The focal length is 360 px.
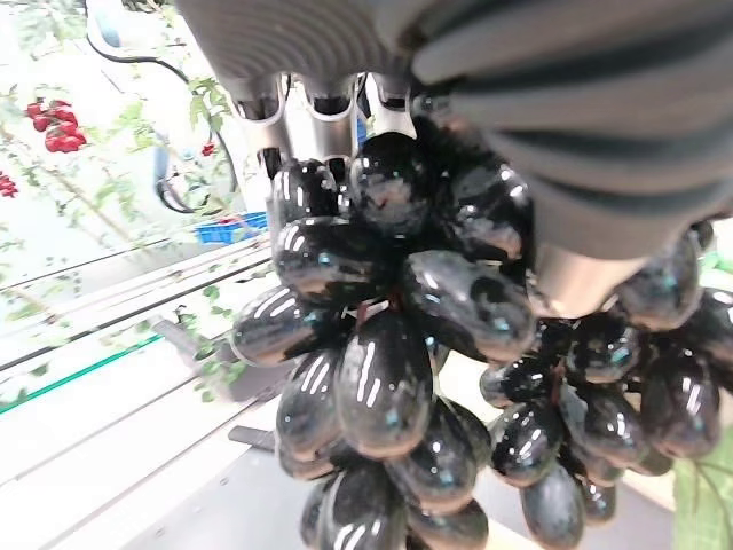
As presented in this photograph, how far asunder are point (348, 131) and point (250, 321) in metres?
0.073

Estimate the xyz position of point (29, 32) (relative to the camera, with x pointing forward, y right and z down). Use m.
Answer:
(0.576, -0.572, -0.433)

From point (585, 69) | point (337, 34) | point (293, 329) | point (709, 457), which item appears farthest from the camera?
point (709, 457)

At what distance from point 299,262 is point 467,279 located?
0.036 meters

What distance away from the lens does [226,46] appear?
7.0 centimetres

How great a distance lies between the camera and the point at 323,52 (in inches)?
2.62

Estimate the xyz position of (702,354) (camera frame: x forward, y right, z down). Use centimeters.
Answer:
(9.1, 8.3, 1.5)

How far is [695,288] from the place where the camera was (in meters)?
0.080

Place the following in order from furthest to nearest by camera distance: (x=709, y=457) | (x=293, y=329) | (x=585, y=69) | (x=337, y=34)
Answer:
(x=709, y=457)
(x=293, y=329)
(x=337, y=34)
(x=585, y=69)

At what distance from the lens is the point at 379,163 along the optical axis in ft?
0.269

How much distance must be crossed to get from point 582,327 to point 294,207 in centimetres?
8.7

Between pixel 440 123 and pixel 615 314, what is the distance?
0.218 feet

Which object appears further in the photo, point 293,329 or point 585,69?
point 293,329

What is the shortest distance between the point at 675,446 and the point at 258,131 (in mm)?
143

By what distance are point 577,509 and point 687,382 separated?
43mm

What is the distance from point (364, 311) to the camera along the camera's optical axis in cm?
8.6

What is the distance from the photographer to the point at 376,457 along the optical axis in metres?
0.067

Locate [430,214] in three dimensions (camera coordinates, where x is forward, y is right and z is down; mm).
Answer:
(89, 14, -20)

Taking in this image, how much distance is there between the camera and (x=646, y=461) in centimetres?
9.7

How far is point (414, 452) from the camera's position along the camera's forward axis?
7.2cm

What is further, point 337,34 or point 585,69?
point 337,34

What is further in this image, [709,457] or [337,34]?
[709,457]

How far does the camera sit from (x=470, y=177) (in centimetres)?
8.2
